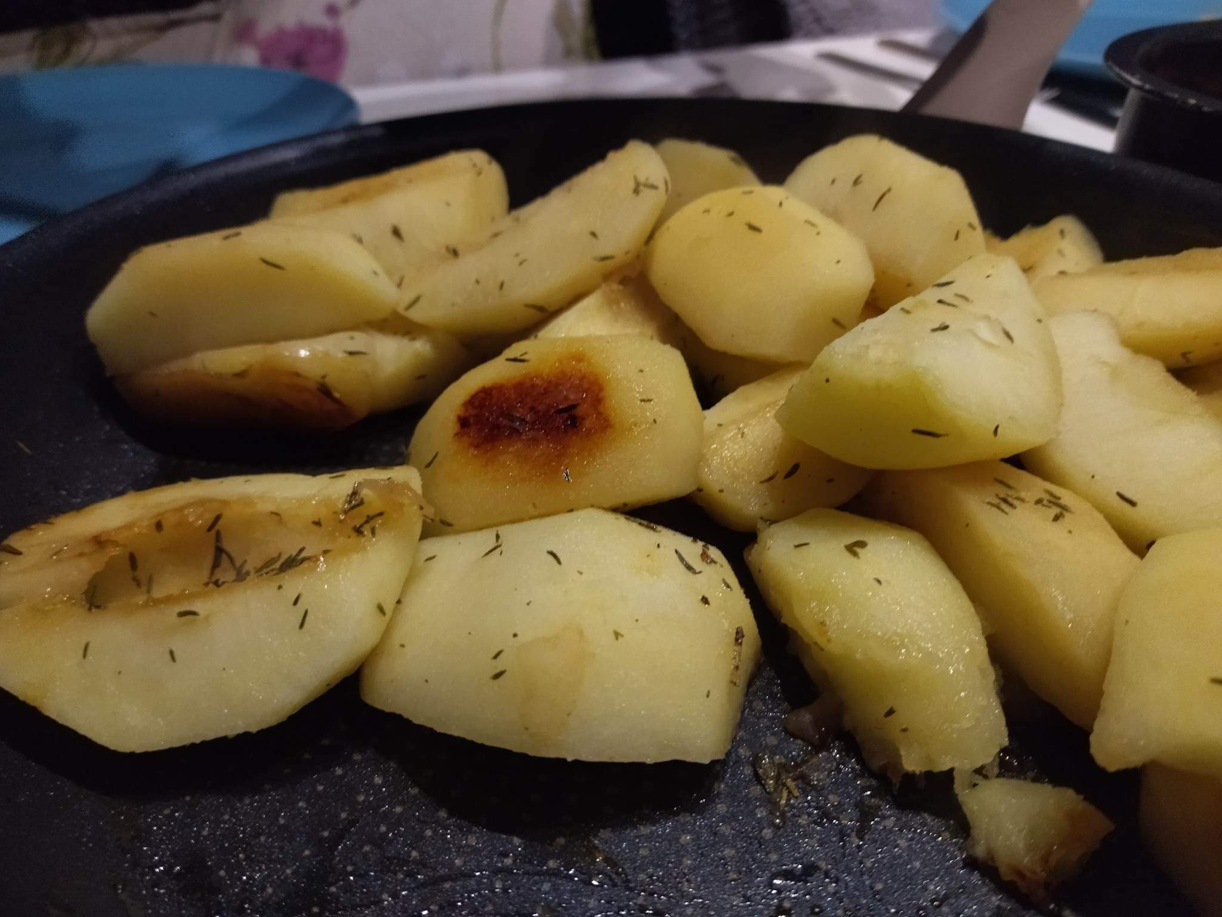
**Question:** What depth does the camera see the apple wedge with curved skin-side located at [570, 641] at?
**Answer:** approx. 15.7 cm

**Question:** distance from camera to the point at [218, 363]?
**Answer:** approx. 19.9 cm

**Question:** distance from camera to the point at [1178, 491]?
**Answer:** approx. 16.7 cm

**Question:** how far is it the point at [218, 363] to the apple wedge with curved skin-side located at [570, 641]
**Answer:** approx. 8.7 cm

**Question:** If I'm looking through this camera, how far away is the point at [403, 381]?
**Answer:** approx. 20.6 cm

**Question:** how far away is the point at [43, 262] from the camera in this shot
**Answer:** approx. 21.3 cm

